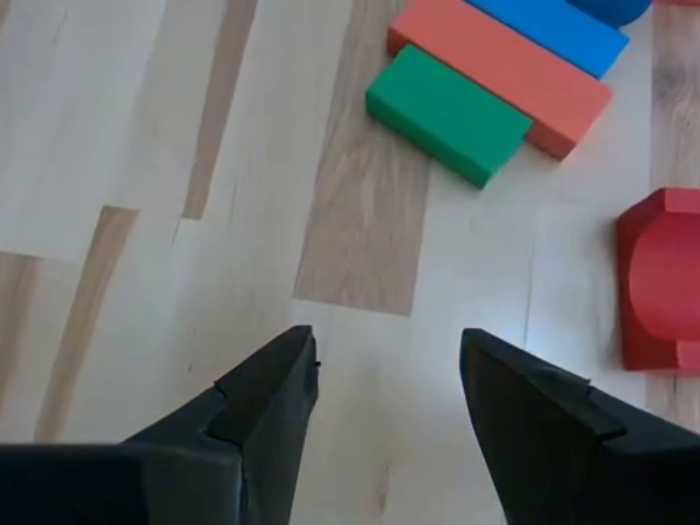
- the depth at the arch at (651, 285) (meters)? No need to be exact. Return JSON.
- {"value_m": 0.17}
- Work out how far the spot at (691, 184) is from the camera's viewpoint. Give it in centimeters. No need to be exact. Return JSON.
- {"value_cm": 19}
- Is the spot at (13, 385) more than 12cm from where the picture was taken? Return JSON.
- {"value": true}
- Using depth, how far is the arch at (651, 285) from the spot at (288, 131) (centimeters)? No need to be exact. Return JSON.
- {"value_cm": 15}
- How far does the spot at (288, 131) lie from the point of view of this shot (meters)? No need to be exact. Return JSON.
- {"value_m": 0.20}
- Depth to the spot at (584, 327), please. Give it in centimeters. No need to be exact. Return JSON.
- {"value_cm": 18}
